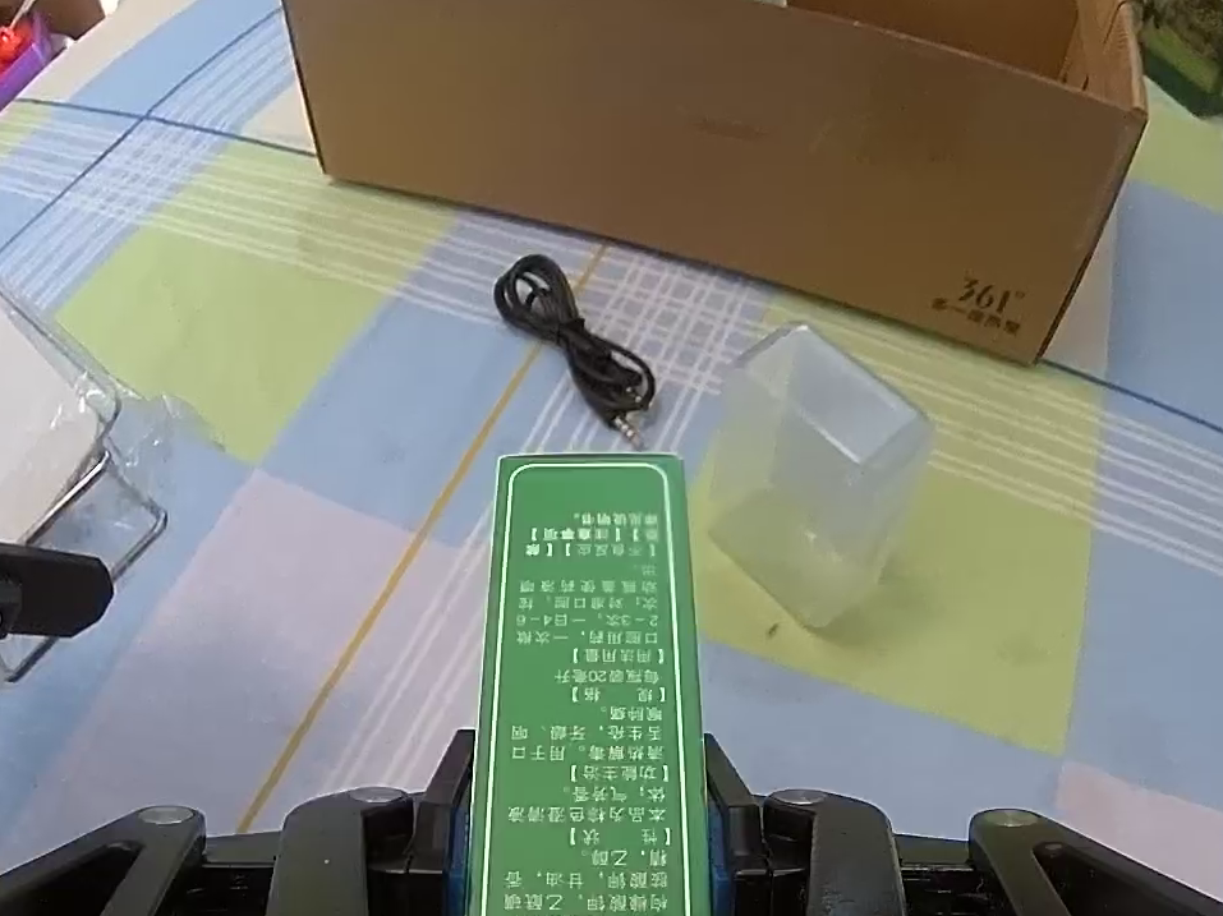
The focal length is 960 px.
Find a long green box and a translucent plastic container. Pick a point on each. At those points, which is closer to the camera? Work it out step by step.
Long green box: at (588, 907), depth ~ 9.9 cm
Translucent plastic container: at (815, 452), depth ~ 24.5 cm
Comparison: 9.9 < 24.5
Closer to the camera: long green box
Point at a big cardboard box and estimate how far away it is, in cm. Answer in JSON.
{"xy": [915, 141], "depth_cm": 29.9}
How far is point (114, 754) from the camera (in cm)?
27.4
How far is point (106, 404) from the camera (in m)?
0.173
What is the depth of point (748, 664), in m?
0.295
